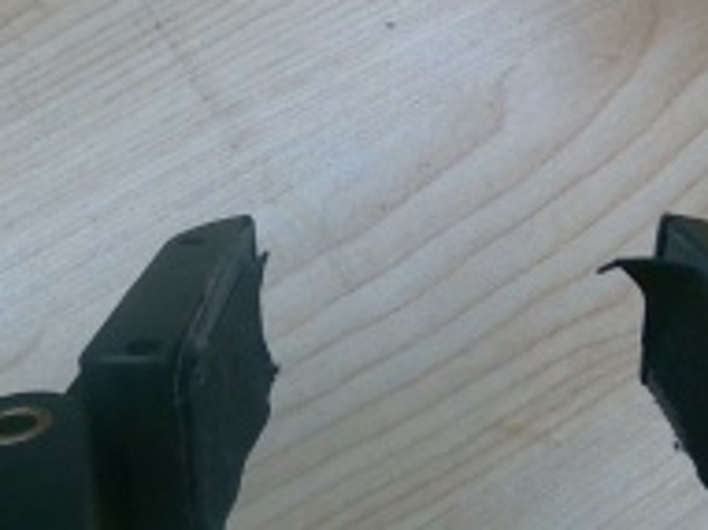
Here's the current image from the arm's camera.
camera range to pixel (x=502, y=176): 20.5 centimetres
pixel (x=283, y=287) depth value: 19.8 centimetres
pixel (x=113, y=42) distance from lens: 21.9 centimetres
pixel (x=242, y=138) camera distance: 21.0 centimetres
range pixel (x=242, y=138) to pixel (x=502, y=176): 6.7 centimetres
